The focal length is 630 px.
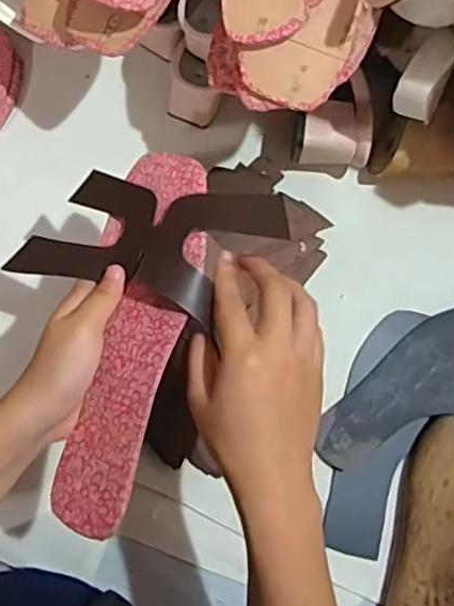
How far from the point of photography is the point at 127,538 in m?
0.52

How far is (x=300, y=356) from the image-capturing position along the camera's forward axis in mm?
375

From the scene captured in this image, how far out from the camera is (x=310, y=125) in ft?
1.78

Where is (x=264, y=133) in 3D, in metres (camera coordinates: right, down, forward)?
(0.035, -0.167, 0.602)

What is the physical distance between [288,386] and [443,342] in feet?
0.85

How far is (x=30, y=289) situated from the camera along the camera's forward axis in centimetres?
54.5

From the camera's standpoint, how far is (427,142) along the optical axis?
57.1cm

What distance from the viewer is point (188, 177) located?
0.41 m

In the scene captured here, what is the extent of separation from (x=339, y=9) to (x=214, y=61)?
98 mm

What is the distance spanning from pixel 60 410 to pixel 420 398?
32.5 cm

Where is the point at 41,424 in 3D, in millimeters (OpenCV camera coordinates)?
(-109, 69, 366)

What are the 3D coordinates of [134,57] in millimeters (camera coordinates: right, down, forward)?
(-91, -242, 585)

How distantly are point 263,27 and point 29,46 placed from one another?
0.890 feet

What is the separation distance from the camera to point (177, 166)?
414mm

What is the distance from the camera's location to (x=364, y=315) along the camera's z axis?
587 mm

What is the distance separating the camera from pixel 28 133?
0.57m

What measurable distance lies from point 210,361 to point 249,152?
28.2 centimetres

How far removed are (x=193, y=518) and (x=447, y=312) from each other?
0.28m
